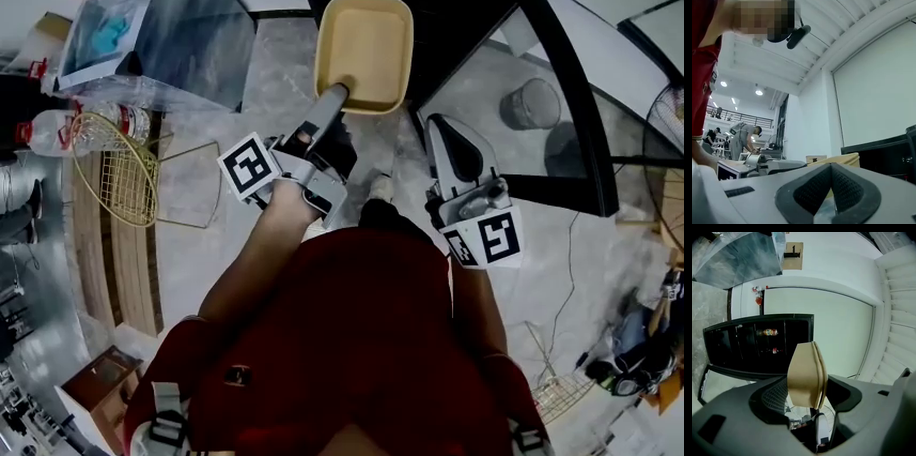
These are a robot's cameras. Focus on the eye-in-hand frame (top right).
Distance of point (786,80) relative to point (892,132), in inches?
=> 108.7
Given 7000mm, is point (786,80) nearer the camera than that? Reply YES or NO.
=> YES.
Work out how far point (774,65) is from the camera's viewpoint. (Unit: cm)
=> 224.3
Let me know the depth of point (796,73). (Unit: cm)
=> 239.8
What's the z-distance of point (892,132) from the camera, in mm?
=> 551
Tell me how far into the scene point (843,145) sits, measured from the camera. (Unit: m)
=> 1.094
